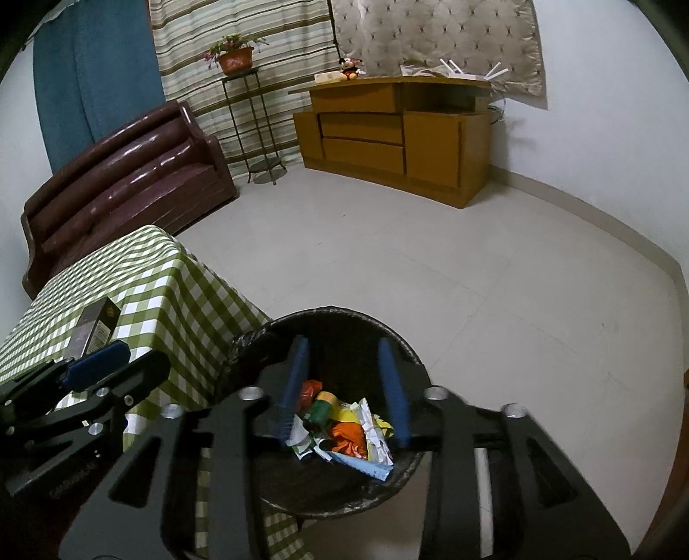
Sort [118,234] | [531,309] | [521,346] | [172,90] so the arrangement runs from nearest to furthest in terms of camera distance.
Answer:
[521,346] < [531,309] < [118,234] < [172,90]

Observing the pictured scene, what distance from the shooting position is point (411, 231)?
1.15m

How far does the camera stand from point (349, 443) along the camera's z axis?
252 millimetres

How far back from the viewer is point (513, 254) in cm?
94.5

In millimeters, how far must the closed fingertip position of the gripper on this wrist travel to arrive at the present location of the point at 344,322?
152

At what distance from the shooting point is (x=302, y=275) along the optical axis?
104.7 centimetres

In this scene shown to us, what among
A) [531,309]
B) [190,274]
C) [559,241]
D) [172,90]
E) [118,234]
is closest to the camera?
[190,274]

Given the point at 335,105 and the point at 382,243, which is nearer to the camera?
the point at 382,243

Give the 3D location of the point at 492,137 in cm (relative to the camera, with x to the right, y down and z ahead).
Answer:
(87.9, -83.4, 124.3)

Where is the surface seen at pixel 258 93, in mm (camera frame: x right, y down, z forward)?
(-671, -1422, 1606)

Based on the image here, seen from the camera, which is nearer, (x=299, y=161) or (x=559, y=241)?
(x=559, y=241)

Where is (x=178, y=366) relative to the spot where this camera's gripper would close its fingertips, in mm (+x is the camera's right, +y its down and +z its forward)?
(-141, 38, 52)

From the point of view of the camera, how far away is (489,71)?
930mm

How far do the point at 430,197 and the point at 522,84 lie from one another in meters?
0.87

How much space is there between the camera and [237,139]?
181.0 centimetres

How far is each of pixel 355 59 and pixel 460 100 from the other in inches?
28.90

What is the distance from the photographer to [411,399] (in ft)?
0.24

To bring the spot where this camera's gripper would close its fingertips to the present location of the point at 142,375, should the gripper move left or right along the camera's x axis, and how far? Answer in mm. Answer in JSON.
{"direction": "left", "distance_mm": 91}

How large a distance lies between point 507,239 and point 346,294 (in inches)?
29.93

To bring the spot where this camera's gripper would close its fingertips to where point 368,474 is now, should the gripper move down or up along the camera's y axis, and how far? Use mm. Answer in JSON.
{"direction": "down", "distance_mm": 159}

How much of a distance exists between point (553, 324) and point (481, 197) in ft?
2.83

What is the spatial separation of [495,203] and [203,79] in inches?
93.46

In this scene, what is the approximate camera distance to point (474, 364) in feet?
2.15

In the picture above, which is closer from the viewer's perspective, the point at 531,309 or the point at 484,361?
the point at 484,361

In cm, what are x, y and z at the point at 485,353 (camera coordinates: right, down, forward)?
(40.6, 22.0, 67.1)

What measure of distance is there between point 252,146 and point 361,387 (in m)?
2.12

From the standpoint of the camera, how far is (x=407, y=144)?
120.2 centimetres
